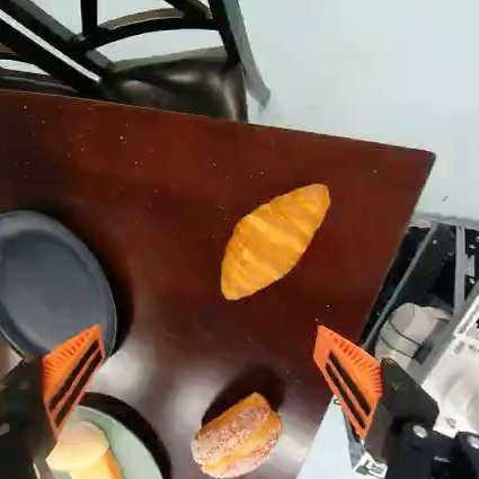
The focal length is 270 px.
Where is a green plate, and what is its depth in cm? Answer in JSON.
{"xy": [136, 461], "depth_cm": 44.2}
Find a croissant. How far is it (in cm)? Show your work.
Position in the image: (274, 241)
Edges: (221, 274), (330, 202)
Apparent size = sqrt((330 - 221)**2 + (274 - 202)**2) = 131 px
Real size ~ 12.1 cm
Distance from the camera = focal length * real size / apparent size = 270 * 12.1 / 131 = 24.9 cm
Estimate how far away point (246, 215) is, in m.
0.257
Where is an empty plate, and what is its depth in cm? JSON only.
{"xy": [46, 280], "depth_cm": 39.0}
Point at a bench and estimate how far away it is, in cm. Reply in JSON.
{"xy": [153, 167], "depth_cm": 29.9}
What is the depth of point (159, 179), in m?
0.301
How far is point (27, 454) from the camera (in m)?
0.097
